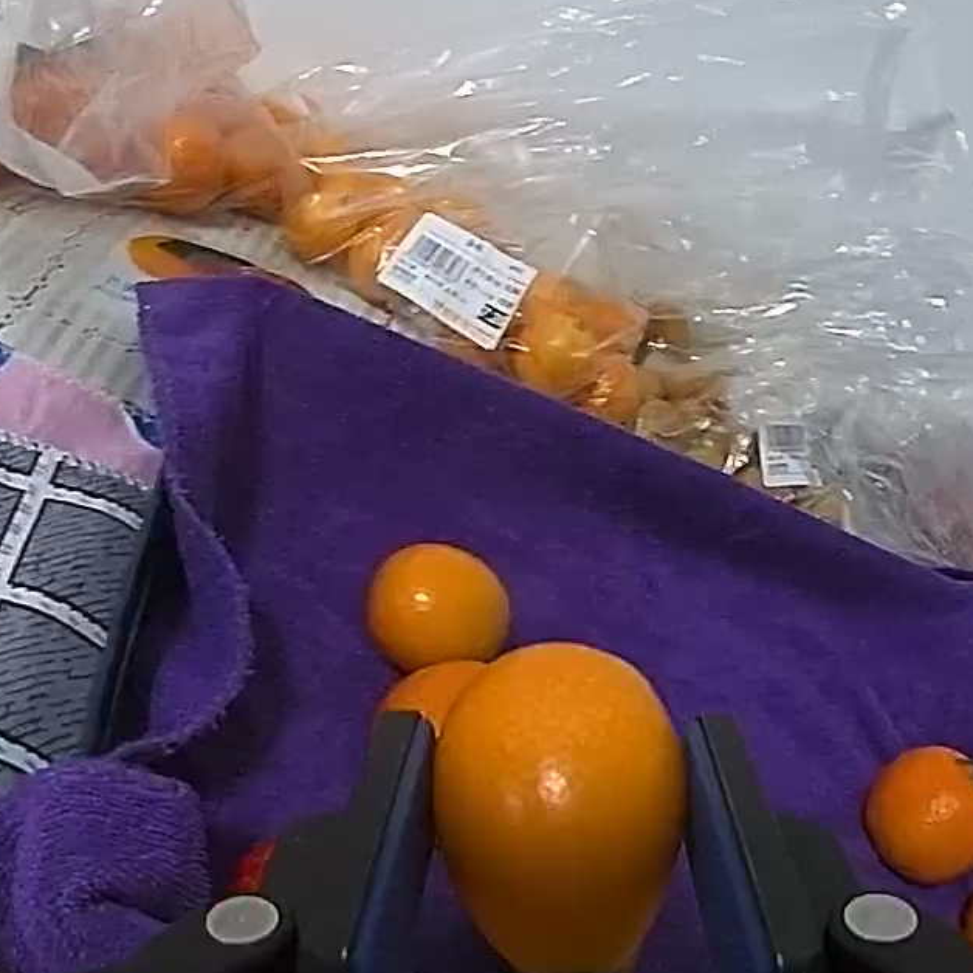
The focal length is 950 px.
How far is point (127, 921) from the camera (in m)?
0.117
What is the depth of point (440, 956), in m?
0.176
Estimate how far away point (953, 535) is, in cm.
42.7
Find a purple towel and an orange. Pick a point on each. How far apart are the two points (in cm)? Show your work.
Purple towel: pixel (318, 439), depth ≈ 26.8 cm
Orange: pixel (437, 608), depth ≈ 21.9 cm
Gap in the image plane ≈ 5.9 cm
Depth gap = 26.8 - 21.9 = 4.9 cm
Straight-line distance = √(gap in the image plane² + depth gap²) = √(5.9² + 4.9²) = 7.7 cm
